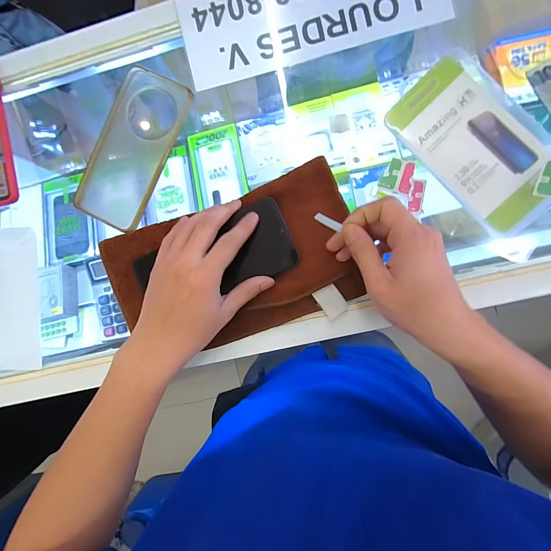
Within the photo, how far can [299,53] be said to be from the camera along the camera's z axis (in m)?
0.33

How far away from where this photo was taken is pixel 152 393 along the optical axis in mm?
276

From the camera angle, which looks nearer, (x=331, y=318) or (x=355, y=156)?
(x=331, y=318)

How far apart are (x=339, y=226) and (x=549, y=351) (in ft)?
5.55

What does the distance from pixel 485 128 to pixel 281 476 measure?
37.7cm

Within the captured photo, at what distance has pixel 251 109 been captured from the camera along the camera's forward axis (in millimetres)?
591

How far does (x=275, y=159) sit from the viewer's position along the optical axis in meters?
0.57

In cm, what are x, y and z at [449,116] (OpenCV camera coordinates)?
(17.7, -16.2, 30.7)

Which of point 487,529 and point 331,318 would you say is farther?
point 331,318

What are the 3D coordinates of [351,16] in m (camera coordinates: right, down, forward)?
(0.080, -0.274, 0.320)

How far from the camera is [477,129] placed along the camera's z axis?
0.995ft

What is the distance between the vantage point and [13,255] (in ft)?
1.20

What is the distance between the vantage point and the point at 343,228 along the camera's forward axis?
272 millimetres

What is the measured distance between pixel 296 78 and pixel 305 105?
54mm

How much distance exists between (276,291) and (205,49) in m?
0.28

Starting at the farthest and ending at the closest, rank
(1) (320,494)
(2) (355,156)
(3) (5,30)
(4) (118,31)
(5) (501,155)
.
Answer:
(3) (5,30)
(2) (355,156)
(4) (118,31)
(5) (501,155)
(1) (320,494)

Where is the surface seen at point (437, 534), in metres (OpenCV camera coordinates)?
(0.099, 0.158, 0.184)

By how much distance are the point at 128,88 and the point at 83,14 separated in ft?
1.11

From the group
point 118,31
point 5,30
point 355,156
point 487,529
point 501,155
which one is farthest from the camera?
point 5,30

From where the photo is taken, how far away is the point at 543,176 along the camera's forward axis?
28.3cm

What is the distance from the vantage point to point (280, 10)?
327 millimetres

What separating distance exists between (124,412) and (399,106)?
1.306 feet
